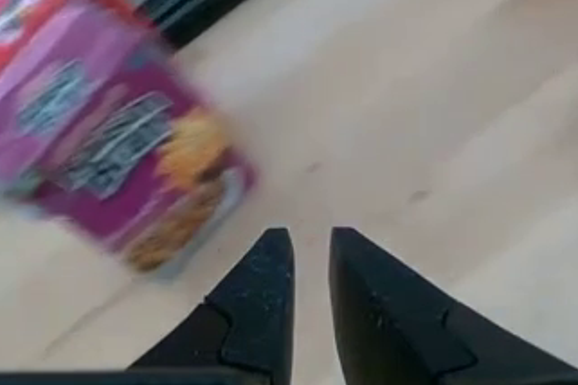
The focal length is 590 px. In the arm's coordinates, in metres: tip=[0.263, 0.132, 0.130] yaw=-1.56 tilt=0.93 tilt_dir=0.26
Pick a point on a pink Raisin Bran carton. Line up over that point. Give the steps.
Pink Raisin Bran carton: pixel (92, 137)
Going straight down, the gripper lands at: (397, 374)
Gap right in the picture ≈ -0.086 m
Gap up in the picture ≈ 0.070 m
Picture right, in the arm's axes = (cos(yaw), sin(yaw)) = (cos(-1.56), sin(-1.56)) = (0.011, -1.000)
Picture up, in the arm's axes = (-sin(yaw), cos(yaw)) = (1.000, 0.011)
Move = gap right × picture right + gap up × picture up = -0.086 × (0.011, -1.000) + 0.070 × (1.000, 0.011) = (0.069, 0.087) m
New position = tip + move = (0.263, 0.132) + (0.069, 0.087) = (0.332, 0.219) m
Distance to move = √(0.069² + 0.087²) = 0.111 m
Lined up before moving (within 0.02 m)? 0.111 ≥ 0.02, so no
